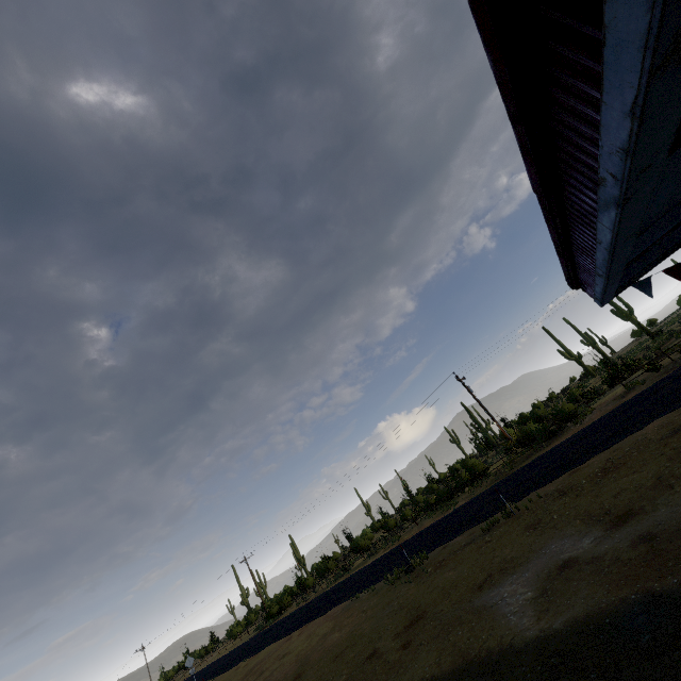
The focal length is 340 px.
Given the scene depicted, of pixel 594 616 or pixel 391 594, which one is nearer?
pixel 594 616

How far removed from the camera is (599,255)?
12.3 ft

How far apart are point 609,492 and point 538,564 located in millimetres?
3199

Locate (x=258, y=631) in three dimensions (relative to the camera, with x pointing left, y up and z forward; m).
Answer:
(10.23, -36.11, 42.25)

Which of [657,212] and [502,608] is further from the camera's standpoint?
[502,608]

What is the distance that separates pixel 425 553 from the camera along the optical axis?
17.0 m

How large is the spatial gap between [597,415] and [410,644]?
773 inches

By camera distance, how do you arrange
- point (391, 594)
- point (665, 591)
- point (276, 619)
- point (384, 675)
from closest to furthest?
1. point (665, 591)
2. point (384, 675)
3. point (391, 594)
4. point (276, 619)

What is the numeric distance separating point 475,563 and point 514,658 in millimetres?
6342

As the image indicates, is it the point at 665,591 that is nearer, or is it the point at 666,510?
the point at 665,591

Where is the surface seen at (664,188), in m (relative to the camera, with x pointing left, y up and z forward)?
(-3.51, 1.64, 3.68)

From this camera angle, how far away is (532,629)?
263 inches

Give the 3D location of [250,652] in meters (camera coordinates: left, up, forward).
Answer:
(7.48, -26.00, 28.34)

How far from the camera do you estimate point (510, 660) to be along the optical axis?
6.30m

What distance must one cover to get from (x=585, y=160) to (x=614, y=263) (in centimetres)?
222

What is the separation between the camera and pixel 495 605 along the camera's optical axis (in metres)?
8.52

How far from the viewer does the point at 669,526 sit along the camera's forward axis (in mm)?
6781

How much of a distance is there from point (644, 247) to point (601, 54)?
16.0ft

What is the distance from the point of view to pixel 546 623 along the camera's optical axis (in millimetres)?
6594

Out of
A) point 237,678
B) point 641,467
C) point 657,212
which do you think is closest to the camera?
point 657,212

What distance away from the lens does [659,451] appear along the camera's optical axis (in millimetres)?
10164

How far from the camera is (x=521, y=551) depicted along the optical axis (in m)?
10.3

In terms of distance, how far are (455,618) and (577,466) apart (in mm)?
8404
